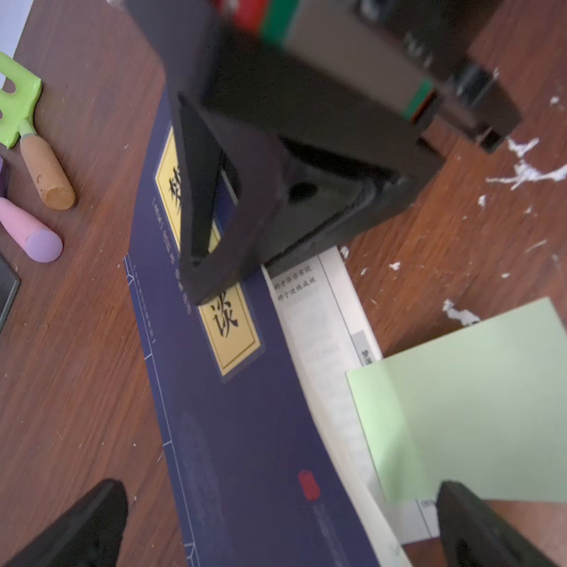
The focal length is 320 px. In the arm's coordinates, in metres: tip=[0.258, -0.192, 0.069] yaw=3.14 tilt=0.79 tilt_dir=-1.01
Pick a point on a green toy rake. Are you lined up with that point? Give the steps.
Green toy rake: pixel (25, 132)
Going straight down, the gripper lands at: (285, 476)
Gap right in the image ≈ -0.294 m
Gap up in the image ≈ 0.234 m
Image right, in the arm's axes = (cos(yaw), sin(yaw)) = (cos(3.14), sin(3.14)) = (-1.000, 0.002)
Image up, in the arm's axes = (-sin(yaw), cos(yaw)) = (-0.002, -1.000)
Move = gap right · image right + gap up · image up = -0.294 · (-1.000, 0.002) + 0.234 · (-0.002, -1.000) = (0.294, -0.235) m
Goal = tip + move = (0.258, -0.192) + (0.294, -0.235) = (0.552, -0.427) m
Distance to move = √(0.294² + (-0.235)²) = 0.376 m
Lined up (within 0.02 m)? 0.376 ≥ 0.02, so no
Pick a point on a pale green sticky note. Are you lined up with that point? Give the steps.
Pale green sticky note: pixel (491, 407)
Going straight down, the gripper lands at: (285, 476)
Gap right in the image ≈ 0.059 m
Gap up in the image ≈ 0.016 m
Image right, in the arm's axes = (cos(yaw), sin(yaw)) = (cos(3.14), sin(3.14)) = (-1.000, 0.002)
Image up, in the arm's axes = (-sin(yaw), cos(yaw)) = (-0.002, -1.000)
Move = gap right · image right + gap up · image up = 0.059 · (-1.000, 0.002) + 0.016 · (-0.002, -1.000) = (-0.059, -0.016) m
Goal = tip + move = (0.258, -0.192) + (-0.059, -0.016) = (0.199, -0.208) m
Distance to move = √((-0.059)² + (-0.016)²) = 0.061 m
Lined up (within 0.02 m)? 0.061 ≥ 0.02, so no
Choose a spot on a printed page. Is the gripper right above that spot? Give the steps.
Printed page: pixel (319, 344)
Going straight down, the gripper lands at: (285, 476)
Gap right in the image ≈ -0.008 m (measured in the arm's xy plane; from this camera angle, the point appears right of the landing spot)
Gap up in the image ≈ 0.039 m
Image right, in the arm's axes = (cos(yaw), sin(yaw)) = (cos(3.14), sin(3.14)) = (-1.000, 0.002)
Image up, in the arm's axes = (-sin(yaw), cos(yaw)) = (-0.002, -1.000)
Move = gap right · image right + gap up · image up = -0.008 · (-1.000, 0.002) + 0.039 · (-0.002, -1.000) = (0.008, -0.039) m
Goal = tip + move = (0.258, -0.192) + (0.008, -0.039) = (0.266, -0.231) m
Distance to move = √(0.008² + (-0.039)²) = 0.040 m
Lined up (within 0.02 m)? 0.040 ≥ 0.02, so no
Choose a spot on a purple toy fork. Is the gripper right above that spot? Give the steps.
Purple toy fork: pixel (14, 221)
Going straight down, the gripper lands at: (285, 476)
Gap right in the image ≈ -0.265 m
Gap up in the image ≈ 0.140 m
Image right, in the arm's axes = (cos(yaw), sin(yaw)) = (cos(3.14), sin(3.14)) = (-1.000, 0.002)
Image up, in the arm's axes = (-sin(yaw), cos(yaw)) = (-0.002, -1.000)
Move = gap right · image right + gap up · image up = -0.265 · (-1.000, 0.002) + 0.140 · (-0.002, -1.000) = (0.265, -0.141) m
Goal = tip + move = (0.258, -0.192) + (0.265, -0.141) = (0.523, -0.333) m
Distance to move = √(0.265² + (-0.141)²) = 0.300 m
Lined up (within 0.02 m)? 0.300 ≥ 0.02, so no
